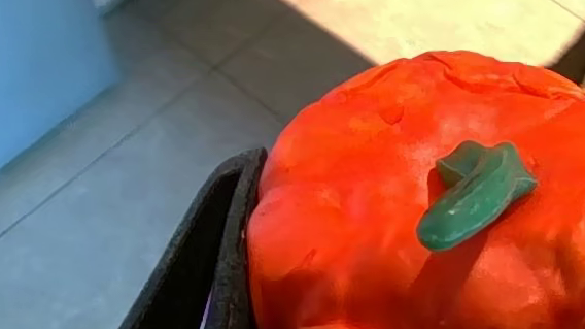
Question: For this image, is the spot at pixel (238, 4) less than 300 cm away from the camera?
A) Yes
B) No
Answer: A

Question: What is the Euclidean distance between the spot at pixel (46, 244) and the spot at pixel (238, 4)?
A) 55 cm
B) 118 cm
C) 552 cm
D) 255 cm
Answer: A

Question: What distance separates the spot at pixel (36, 185) from the spot at pixel (0, 291)?
A) 17 cm
B) 32 cm
C) 59 cm
Answer: A

Question: depth from camera for the spot at pixel (140, 270)
A) 210 cm
B) 101 cm
C) 49 cm
Answer: B

Question: Can you measure the spot at pixel (261, 112) to the spot at pixel (140, 270)?
A) 16 cm
B) 33 cm
Answer: B

Question: In terms of depth, which comes first from the camera: the spot at pixel (266, 72) or the spot at pixel (0, 291)?
A) the spot at pixel (266, 72)
B) the spot at pixel (0, 291)
Answer: B

Question: distance from camera to the spot at pixel (46, 244)?
A) 73 cm
B) 104 cm
Answer: B

Question: How far is the spot at pixel (36, 185) from me, looking through this camera?
A) 56 cm
B) 109 cm
Answer: B

